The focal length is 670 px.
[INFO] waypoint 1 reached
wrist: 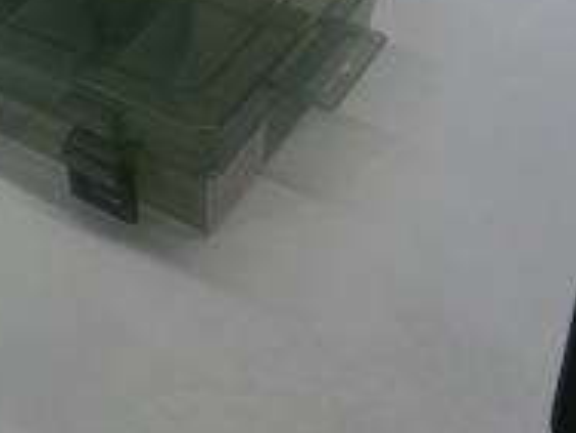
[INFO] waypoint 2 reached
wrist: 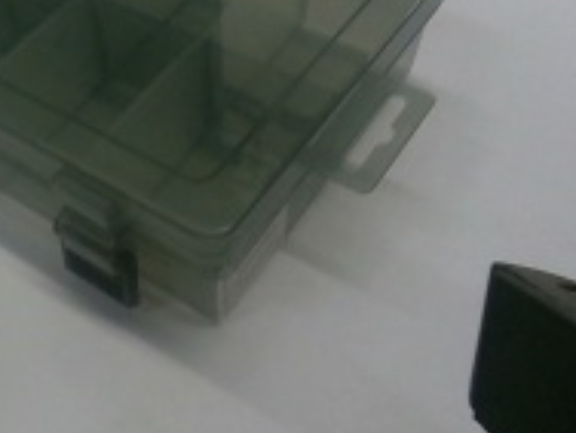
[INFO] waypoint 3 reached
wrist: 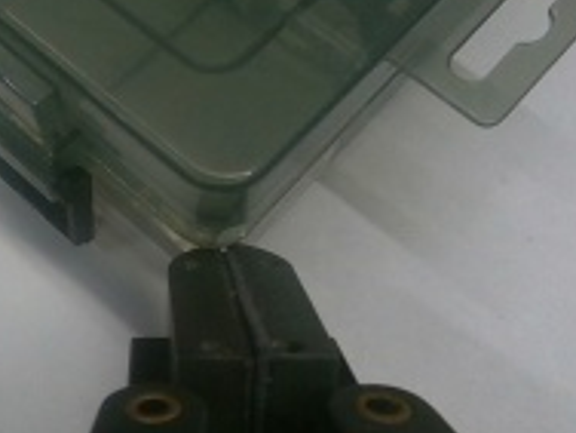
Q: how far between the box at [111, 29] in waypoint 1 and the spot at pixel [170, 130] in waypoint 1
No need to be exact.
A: Approximately 10 centimetres.
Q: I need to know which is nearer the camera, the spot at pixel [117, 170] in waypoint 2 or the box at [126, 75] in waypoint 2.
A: The spot at pixel [117, 170] in waypoint 2.
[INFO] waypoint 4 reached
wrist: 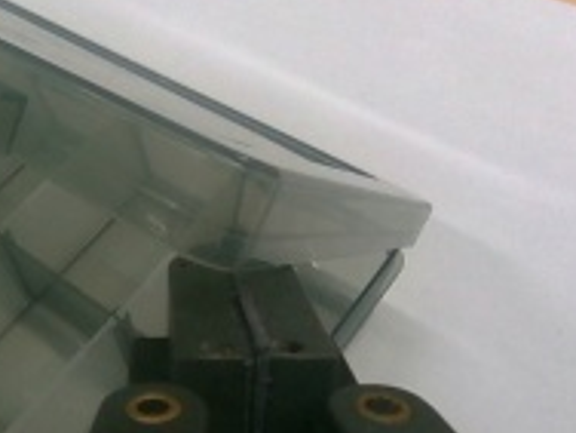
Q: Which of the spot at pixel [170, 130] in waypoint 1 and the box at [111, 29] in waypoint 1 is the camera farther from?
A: The box at [111, 29] in waypoint 1.
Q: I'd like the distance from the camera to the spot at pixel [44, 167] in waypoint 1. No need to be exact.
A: Approximately 24 centimetres.
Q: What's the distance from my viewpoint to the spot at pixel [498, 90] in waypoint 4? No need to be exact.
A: Approximately 29 centimetres.
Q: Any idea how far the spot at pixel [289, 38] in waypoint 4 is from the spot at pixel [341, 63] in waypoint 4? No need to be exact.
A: Approximately 3 centimetres.
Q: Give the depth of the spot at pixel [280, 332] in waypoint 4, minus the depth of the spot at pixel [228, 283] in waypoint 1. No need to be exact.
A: -13 centimetres.
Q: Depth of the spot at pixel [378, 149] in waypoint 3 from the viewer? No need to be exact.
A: Approximately 15 centimetres.
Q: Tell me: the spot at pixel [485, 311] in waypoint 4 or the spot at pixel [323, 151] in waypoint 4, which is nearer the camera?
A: The spot at pixel [485, 311] in waypoint 4.
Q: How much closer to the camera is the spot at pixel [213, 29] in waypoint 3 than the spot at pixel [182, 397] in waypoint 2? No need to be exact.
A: 3 centimetres.
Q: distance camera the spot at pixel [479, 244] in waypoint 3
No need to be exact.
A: Approximately 14 centimetres.
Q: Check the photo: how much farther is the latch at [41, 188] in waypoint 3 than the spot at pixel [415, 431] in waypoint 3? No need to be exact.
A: Approximately 4 centimetres.
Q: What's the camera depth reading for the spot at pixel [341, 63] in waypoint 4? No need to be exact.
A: Approximately 29 centimetres.
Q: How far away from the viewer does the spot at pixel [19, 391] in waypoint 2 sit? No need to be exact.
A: Approximately 18 centimetres.
